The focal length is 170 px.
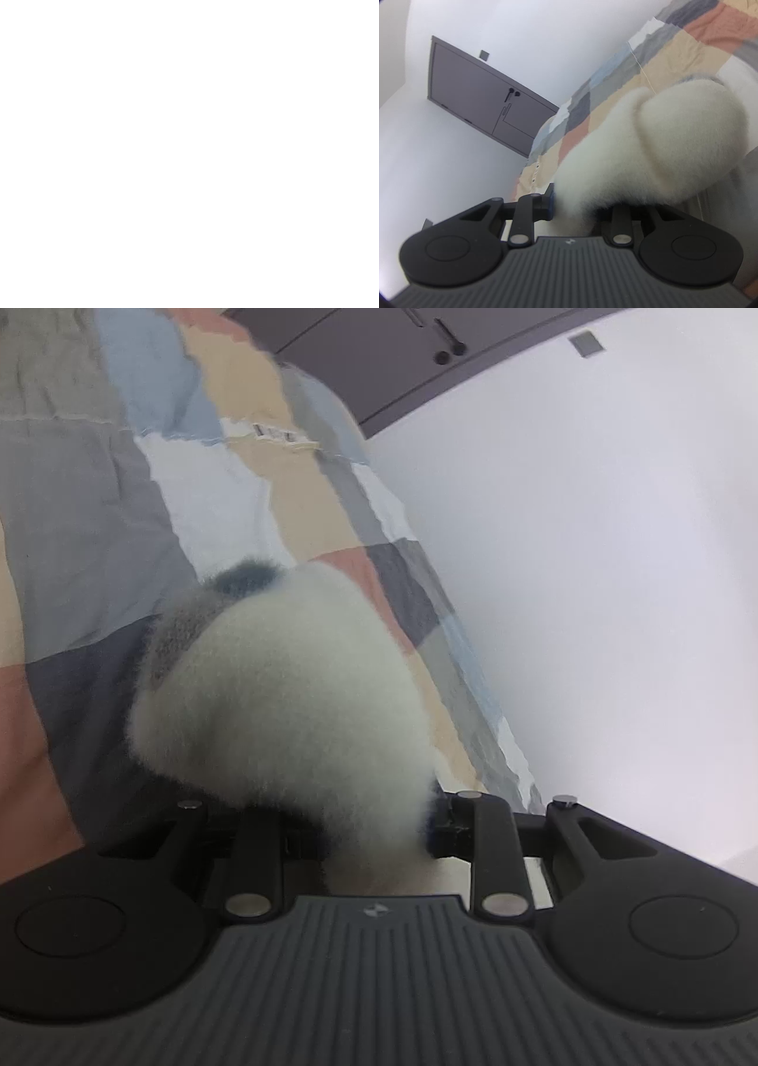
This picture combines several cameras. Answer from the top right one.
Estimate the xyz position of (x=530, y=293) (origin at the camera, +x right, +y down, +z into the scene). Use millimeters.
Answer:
(-10, 38, 33)

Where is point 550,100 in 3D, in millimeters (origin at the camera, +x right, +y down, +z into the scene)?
(-189, -429, 1616)

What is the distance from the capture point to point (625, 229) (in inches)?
2.45

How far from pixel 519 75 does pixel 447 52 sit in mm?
855

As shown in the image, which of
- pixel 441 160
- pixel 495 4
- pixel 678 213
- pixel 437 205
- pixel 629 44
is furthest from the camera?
pixel 441 160

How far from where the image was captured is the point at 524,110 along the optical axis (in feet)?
5.760

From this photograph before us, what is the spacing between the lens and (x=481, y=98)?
1702 mm

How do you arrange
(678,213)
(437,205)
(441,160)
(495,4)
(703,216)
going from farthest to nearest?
(441,160)
(437,205)
(495,4)
(703,216)
(678,213)

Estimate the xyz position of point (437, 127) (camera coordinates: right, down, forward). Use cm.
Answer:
(-166.7, -23.2, 175.4)

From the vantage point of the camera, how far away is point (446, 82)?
1.563m

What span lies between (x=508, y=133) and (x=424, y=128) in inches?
45.25

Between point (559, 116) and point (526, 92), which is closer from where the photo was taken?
point (559, 116)

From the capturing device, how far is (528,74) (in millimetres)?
1435

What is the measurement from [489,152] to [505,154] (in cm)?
23.1

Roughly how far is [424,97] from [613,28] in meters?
2.439

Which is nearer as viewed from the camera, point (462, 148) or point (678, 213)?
point (678, 213)

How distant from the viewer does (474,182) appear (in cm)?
177.5

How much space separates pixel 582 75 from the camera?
4.512 ft

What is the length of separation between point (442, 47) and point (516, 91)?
98.7 centimetres

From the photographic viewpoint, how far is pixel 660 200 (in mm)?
76

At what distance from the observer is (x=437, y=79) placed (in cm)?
153.6

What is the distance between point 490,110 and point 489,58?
637mm

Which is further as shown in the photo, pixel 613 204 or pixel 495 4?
pixel 495 4
